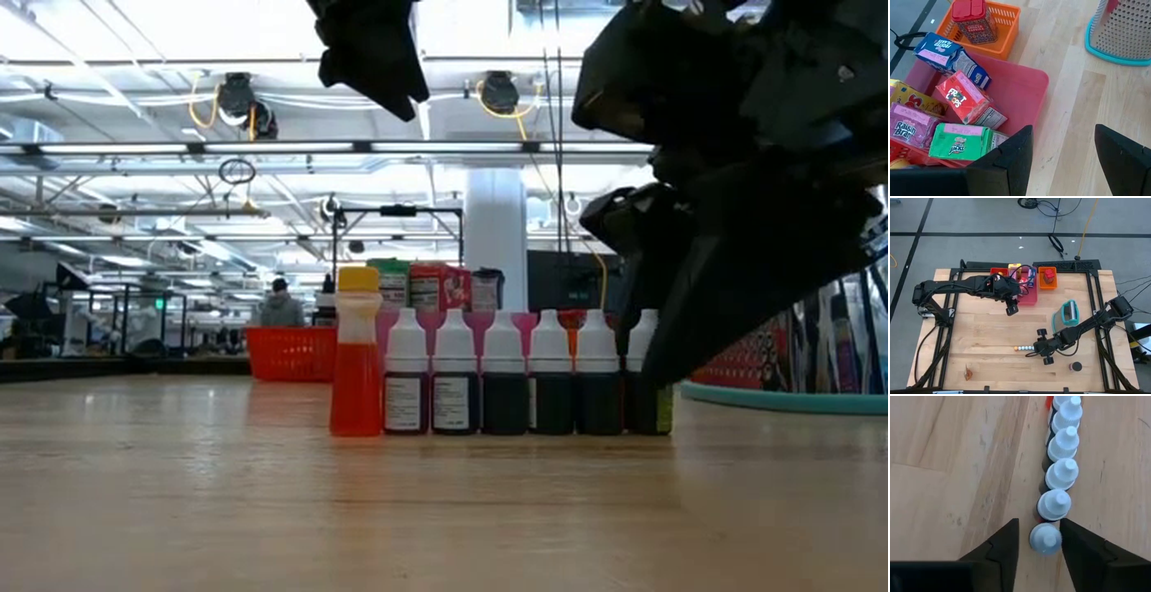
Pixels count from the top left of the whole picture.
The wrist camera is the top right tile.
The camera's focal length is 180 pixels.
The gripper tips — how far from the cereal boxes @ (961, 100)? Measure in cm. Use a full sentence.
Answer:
The cereal boxes @ (961, 100) is located 17.6cm from the end effector's fingertips.
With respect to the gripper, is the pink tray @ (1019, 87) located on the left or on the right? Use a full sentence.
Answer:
To reach the pink tray @ (1019, 87), the hand has to go left.
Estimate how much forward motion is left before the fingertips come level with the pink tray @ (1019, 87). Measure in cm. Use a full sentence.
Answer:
The along-axis distance from the fingertips to the pink tray @ (1019, 87) works out to 25.4cm.
